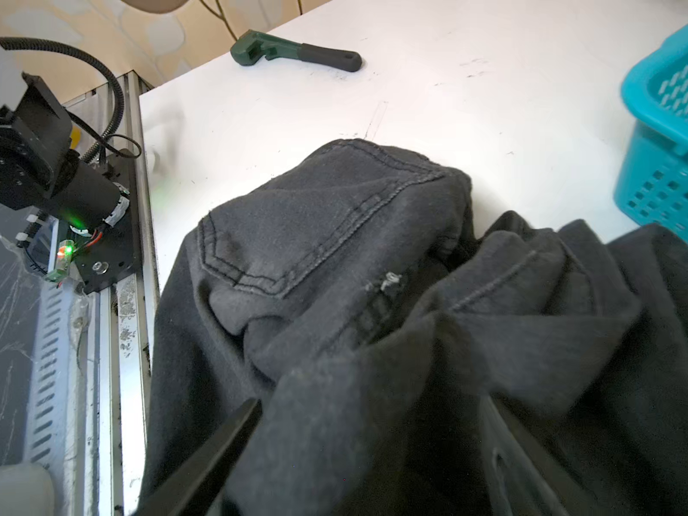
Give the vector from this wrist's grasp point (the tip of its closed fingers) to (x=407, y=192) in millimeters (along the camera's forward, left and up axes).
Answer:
(47, -26, 79)

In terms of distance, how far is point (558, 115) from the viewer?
28.6 centimetres

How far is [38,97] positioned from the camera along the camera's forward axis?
300mm

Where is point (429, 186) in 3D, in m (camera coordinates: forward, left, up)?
(0.147, -0.045, 0.035)

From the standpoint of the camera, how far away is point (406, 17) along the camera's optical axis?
419mm

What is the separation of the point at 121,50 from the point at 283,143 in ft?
1.295

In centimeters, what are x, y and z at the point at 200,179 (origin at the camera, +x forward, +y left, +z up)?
(36.8, 17.5, 9.0)

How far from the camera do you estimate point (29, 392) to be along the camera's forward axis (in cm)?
29.7

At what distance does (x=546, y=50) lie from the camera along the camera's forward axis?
32.8 cm

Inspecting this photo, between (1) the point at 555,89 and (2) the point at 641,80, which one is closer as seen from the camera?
(2) the point at 641,80

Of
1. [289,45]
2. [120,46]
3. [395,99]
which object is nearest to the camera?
[395,99]

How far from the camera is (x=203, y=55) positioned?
0.573m

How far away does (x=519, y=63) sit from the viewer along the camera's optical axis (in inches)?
12.99

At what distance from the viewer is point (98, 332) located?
0.309 m

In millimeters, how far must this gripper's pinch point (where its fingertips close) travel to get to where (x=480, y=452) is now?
47

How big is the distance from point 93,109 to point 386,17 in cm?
48.9

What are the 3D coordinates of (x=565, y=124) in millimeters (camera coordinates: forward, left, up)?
(280, -231, 130)

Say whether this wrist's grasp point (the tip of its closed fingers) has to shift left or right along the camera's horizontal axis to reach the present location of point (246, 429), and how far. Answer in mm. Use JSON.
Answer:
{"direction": "left", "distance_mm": 34}

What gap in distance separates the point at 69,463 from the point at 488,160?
1.473 ft

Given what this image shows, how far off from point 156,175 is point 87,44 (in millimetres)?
301

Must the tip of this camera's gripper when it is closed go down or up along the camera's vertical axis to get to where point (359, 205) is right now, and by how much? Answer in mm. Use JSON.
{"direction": "up", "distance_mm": 73}

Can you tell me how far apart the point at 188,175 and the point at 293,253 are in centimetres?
30.5

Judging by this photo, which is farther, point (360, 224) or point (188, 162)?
point (188, 162)

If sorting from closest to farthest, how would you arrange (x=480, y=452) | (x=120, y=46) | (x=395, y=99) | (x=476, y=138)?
(x=480, y=452) → (x=476, y=138) → (x=395, y=99) → (x=120, y=46)

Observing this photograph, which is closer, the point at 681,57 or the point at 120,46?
the point at 681,57

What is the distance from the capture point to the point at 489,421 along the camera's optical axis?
0.277ft

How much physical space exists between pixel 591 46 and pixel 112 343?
0.605m
